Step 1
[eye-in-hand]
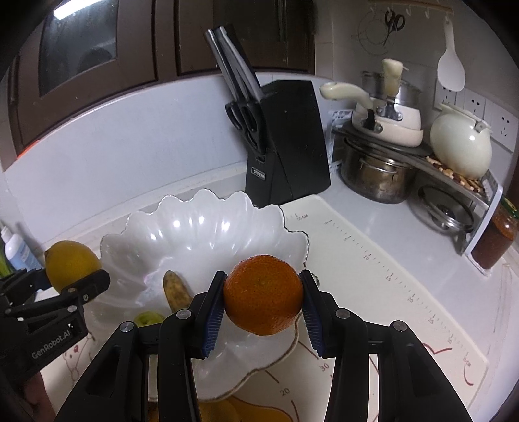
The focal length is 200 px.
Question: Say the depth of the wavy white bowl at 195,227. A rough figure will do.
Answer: Approx. 294 millimeters

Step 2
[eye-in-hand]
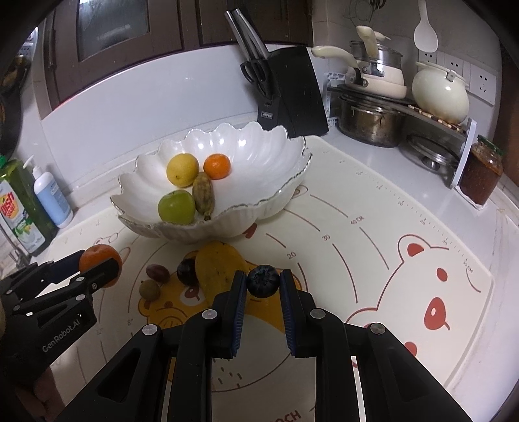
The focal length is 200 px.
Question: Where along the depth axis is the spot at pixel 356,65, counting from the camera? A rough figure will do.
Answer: Approx. 312 millimeters

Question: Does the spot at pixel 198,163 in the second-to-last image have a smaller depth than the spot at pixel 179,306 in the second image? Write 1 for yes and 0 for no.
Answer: 0

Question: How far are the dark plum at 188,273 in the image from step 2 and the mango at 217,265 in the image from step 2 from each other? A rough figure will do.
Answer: Approx. 39 millimeters

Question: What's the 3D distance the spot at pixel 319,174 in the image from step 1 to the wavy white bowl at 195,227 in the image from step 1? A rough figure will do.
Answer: Approx. 255 millimeters

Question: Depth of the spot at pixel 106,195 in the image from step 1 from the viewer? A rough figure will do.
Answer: Approx. 286 millimeters

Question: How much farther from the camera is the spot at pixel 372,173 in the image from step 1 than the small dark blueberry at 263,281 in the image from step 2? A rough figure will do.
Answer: 243 millimeters

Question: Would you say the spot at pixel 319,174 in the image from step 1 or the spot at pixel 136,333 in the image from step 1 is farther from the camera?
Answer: The spot at pixel 319,174 in the image from step 1

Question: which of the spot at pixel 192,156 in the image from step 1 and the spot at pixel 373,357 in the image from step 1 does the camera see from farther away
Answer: The spot at pixel 192,156 in the image from step 1

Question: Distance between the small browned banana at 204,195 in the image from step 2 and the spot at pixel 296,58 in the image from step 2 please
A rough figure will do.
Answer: Approx. 328 millimeters

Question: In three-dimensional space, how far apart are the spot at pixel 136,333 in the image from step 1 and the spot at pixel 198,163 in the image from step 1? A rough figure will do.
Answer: Approx. 349 millimeters

